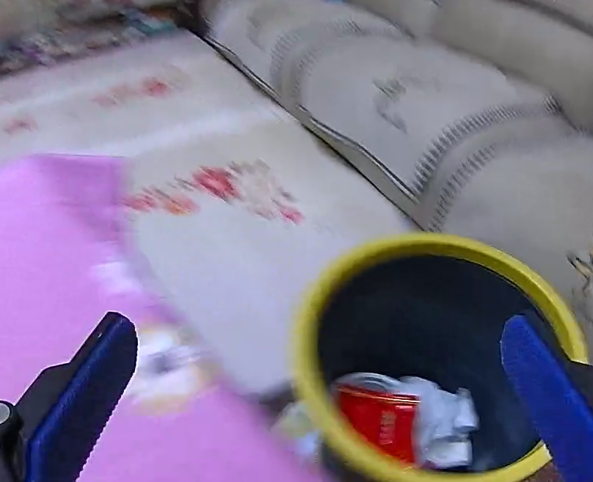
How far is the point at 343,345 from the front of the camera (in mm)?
402

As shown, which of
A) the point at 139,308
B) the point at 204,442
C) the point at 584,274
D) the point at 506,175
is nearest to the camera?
the point at 204,442

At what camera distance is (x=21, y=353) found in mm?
234

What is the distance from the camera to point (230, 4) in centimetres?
171.7

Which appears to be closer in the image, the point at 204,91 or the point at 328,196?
the point at 328,196

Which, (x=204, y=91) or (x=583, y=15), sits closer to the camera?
(x=583, y=15)

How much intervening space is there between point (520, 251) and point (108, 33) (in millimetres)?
2167

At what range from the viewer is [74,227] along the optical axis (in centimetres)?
30.5

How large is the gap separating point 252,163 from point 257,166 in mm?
20

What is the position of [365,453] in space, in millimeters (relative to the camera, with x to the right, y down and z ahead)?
(41, 133, 256)

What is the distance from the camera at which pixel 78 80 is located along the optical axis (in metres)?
1.748

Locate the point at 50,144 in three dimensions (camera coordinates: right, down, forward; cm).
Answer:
(-85.1, -31.0, 136.1)

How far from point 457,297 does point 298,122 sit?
117.1cm

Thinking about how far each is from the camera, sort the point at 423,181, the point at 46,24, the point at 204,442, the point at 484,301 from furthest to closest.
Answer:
the point at 46,24 > the point at 423,181 > the point at 484,301 > the point at 204,442

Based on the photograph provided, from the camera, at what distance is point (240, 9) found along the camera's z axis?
5.434 feet

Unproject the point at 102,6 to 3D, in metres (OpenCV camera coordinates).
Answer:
(-1.064, -1.232, 2.025)

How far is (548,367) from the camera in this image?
0.274 ft

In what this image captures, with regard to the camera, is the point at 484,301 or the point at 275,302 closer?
the point at 484,301

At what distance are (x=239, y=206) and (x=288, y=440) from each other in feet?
3.189

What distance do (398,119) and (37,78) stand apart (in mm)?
1719

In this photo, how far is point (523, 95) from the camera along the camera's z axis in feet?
3.536

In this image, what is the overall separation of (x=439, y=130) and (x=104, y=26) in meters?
1.940

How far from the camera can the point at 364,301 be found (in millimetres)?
395
